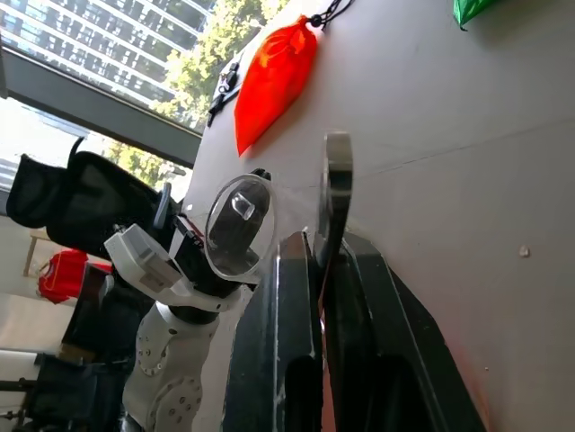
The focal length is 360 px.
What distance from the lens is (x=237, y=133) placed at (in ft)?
1.858

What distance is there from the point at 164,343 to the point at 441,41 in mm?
356

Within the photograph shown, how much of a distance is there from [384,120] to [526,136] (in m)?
0.133

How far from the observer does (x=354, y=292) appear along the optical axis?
0.224 feet

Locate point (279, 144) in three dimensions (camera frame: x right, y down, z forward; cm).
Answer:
(-0.8, -10.8, 50.2)

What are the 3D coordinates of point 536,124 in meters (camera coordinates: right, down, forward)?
(0.156, -0.060, 0.219)

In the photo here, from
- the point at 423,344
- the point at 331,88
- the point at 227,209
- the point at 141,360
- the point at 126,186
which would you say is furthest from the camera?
the point at 126,186

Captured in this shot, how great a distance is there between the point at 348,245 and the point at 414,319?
2.1 cm

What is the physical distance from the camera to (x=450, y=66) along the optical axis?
289 mm

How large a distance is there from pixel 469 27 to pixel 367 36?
0.464ft

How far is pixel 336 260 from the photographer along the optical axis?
2.85 inches

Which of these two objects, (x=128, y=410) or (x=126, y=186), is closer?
(x=128, y=410)

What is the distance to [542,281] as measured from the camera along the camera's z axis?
0.191m

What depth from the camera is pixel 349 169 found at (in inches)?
2.46

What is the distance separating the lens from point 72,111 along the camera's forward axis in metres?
1.054

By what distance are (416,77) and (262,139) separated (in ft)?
0.922

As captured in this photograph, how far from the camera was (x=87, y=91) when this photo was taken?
3.489ft

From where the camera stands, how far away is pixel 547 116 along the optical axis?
21.6cm

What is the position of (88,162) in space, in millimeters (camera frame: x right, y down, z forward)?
(-527, -157, 939)

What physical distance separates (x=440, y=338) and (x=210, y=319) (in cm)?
29.9

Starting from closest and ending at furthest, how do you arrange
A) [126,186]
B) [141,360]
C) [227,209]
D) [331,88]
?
1. [227,209]
2. [141,360]
3. [331,88]
4. [126,186]

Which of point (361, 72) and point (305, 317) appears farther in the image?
point (361, 72)

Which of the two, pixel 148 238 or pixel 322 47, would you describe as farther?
pixel 322 47
